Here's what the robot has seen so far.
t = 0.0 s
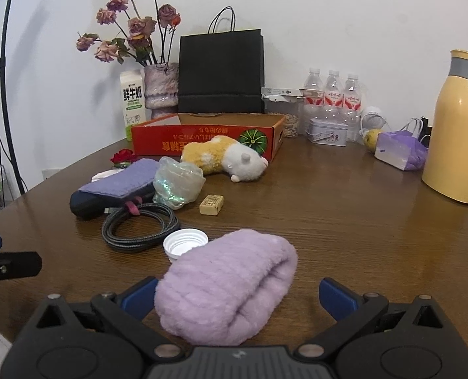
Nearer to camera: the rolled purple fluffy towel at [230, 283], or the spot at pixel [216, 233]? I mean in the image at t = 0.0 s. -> Should be the rolled purple fluffy towel at [230, 283].
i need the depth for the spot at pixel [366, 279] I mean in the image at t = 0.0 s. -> It's about 0.185 metres away.
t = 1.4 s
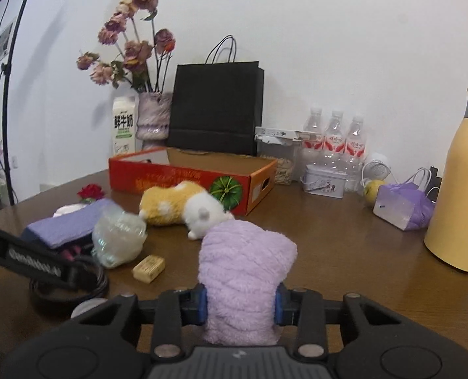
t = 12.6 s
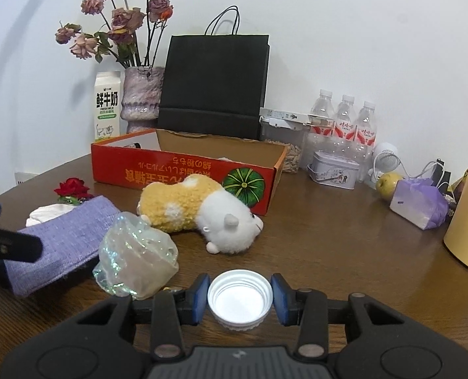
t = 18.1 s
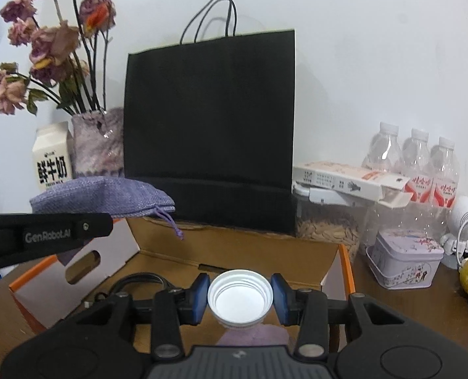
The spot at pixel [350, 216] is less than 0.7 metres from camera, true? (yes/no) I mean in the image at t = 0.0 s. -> Yes
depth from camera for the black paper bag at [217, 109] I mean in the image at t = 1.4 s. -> Roughly 0.636 metres.
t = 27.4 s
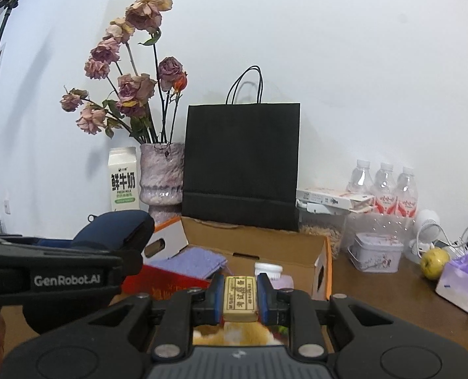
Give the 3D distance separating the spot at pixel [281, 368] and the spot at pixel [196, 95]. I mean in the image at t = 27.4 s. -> Just about 0.664 metres.
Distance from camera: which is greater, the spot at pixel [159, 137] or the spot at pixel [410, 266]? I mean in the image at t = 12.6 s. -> The spot at pixel [159, 137] is the more distant one.
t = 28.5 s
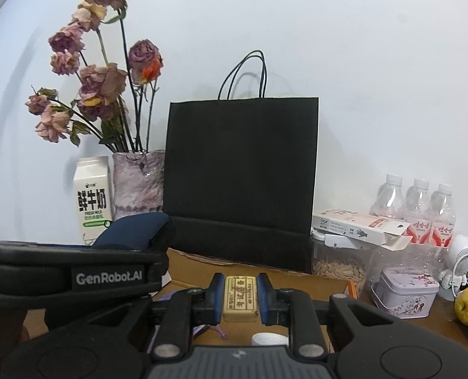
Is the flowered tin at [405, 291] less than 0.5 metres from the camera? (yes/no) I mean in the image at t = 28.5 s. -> Yes
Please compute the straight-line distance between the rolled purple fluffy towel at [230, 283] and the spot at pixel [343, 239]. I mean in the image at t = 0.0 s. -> It comes to 0.179 metres.
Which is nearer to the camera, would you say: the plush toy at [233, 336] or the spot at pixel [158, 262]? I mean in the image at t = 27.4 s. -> the plush toy at [233, 336]
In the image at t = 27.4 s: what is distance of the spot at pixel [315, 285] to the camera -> The spot at pixel [315, 285] sits about 0.363 metres away.
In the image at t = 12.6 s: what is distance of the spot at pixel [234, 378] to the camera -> Close to 0.042 metres.
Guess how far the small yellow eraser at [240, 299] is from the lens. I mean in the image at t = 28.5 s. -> The camera is 0.102 metres from the small yellow eraser at [240, 299].
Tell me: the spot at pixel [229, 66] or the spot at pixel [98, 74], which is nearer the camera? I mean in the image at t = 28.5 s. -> Should be the spot at pixel [98, 74].
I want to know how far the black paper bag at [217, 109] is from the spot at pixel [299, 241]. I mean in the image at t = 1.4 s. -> Close to 0.439 metres.
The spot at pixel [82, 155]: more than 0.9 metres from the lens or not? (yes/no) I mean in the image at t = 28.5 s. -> No
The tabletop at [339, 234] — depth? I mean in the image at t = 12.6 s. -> About 0.314 metres from the camera.
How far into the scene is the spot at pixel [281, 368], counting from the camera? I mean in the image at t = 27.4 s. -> Around 0.045 metres.
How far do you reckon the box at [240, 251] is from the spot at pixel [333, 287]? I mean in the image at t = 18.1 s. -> It comes to 0.130 metres.
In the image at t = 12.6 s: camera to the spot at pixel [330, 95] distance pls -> About 0.565 metres from the camera.
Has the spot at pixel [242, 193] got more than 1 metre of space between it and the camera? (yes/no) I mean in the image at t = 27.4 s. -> No
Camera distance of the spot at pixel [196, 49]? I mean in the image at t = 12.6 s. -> 0.524 metres, roughly.
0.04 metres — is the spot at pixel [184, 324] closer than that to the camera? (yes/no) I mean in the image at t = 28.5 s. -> No
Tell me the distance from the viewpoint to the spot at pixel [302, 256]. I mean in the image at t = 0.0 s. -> That's 0.219 metres.
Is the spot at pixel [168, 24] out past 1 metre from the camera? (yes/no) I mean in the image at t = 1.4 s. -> No
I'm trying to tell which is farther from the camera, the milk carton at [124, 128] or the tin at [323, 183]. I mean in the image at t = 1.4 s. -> The milk carton is deeper.
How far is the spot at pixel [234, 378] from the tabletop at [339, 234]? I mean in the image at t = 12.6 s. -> Looks like 0.310 metres.
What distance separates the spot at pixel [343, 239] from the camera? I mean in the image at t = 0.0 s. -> It's roughly 0.242 metres from the lens.
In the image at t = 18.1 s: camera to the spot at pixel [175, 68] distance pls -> The depth is 0.302 metres.
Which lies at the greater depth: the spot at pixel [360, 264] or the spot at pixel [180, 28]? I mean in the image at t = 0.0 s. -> That's the spot at pixel [180, 28].
